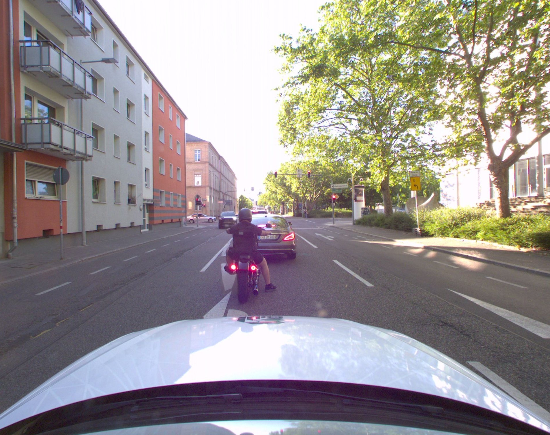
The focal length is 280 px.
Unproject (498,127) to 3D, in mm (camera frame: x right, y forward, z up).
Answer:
(9583, 12699, 3870)

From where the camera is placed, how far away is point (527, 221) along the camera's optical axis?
1094 cm

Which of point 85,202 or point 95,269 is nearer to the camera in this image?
point 95,269

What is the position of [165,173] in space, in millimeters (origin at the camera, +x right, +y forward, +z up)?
(-9953, 24480, 3964)

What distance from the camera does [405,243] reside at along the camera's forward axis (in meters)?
13.4

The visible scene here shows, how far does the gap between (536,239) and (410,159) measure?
41.0ft

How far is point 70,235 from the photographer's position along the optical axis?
12161 mm

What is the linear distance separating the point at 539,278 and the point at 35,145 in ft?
49.9

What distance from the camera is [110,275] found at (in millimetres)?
6979

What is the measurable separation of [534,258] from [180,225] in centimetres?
2732

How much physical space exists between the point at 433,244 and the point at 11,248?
15960mm

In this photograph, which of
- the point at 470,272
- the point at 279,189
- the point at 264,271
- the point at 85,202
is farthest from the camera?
the point at 279,189

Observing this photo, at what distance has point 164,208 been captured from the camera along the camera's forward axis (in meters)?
24.1

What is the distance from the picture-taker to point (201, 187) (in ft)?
157

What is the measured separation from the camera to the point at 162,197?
2422 centimetres

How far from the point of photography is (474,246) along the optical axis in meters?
10.9

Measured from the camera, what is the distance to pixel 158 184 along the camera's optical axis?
74.2ft

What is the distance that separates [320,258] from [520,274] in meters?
4.85

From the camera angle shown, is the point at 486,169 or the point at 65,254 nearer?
the point at 65,254

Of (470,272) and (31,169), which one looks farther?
(31,169)

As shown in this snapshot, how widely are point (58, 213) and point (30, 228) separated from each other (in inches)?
60.6

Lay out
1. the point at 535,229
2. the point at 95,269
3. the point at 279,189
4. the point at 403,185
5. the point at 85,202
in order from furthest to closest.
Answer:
the point at 279,189 → the point at 403,185 → the point at 85,202 → the point at 535,229 → the point at 95,269

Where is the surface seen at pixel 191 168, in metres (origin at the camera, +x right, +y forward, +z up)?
(-14.75, 47.63, 8.38)
